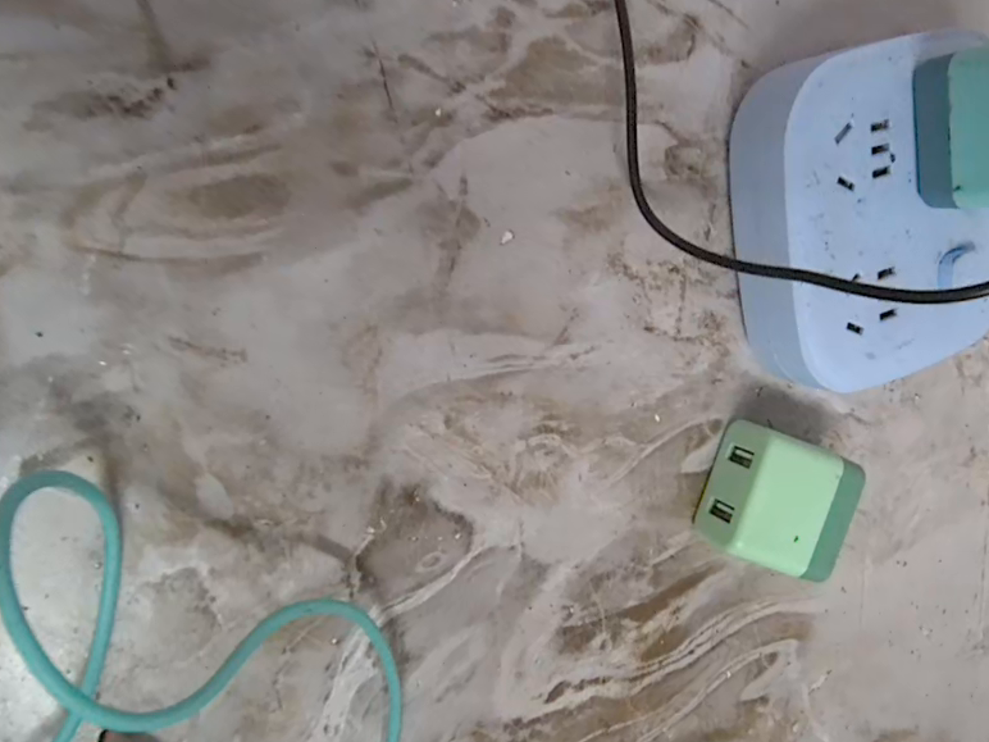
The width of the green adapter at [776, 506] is 49 millimeters.
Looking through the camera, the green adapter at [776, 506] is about 277 millimeters away.
